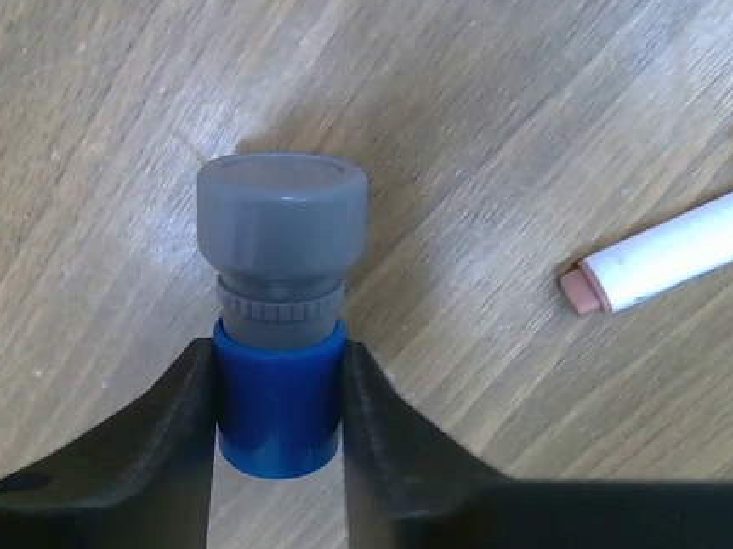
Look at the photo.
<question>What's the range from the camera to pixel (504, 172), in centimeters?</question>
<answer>14.3</answer>
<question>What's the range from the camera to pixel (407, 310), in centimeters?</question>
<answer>15.4</answer>
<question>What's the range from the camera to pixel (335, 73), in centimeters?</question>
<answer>13.7</answer>
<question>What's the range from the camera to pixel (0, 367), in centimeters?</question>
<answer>16.1</answer>
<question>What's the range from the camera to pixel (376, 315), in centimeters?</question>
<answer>15.4</answer>
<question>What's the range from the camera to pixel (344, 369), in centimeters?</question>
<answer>12.7</answer>
